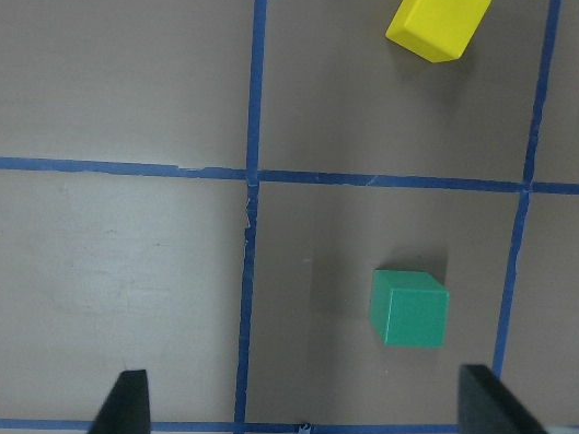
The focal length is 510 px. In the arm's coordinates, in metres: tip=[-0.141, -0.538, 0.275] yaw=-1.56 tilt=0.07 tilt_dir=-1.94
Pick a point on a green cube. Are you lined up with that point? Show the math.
Green cube: pixel (408, 301)
Spot straight below the gripper: (255, 218)
Error right in the picture ≈ 0.120 m
Error up in the picture ≈ -0.063 m
Picture right, in the arm's axes = (cos(yaw), sin(yaw)) = (cos(-1.56), sin(-1.56)) = (0.011, -1.000)
Picture up, in the arm's axes = (-sin(yaw), cos(yaw)) = (1.000, 0.011)
Move = error right · picture right + error up · picture up = 0.120 · (0.011, -1.000) + (-0.063) · (1.000, 0.011) = (-0.062, -0.121) m
Target = tip + move = (-0.141, -0.538) + (-0.062, -0.121) = (-0.203, -0.659) m
Length of the move = √((-0.062)² + (-0.121)²) = 0.136 m
Lined up (within 0.02 m)? 0.136 ≥ 0.02, so no
